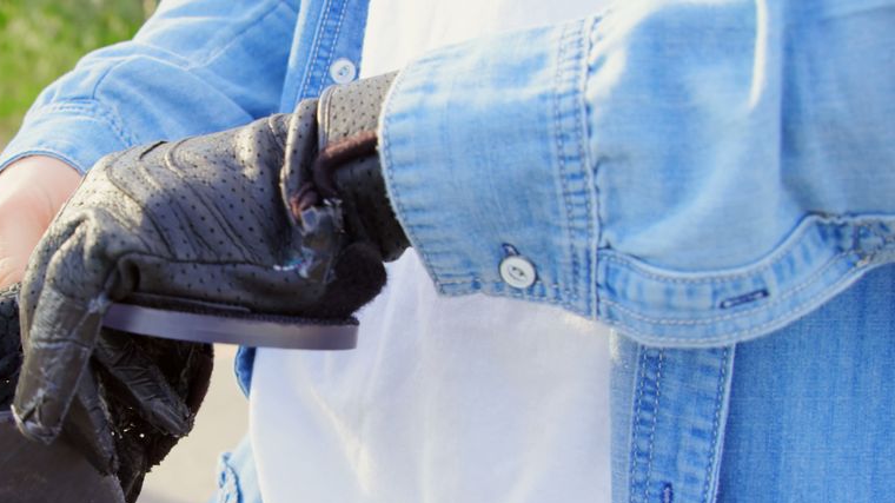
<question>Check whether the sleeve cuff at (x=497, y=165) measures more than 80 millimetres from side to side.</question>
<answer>Yes.</answer>
